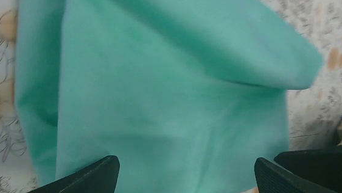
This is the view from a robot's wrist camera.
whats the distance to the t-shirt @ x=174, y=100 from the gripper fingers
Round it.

6 cm.

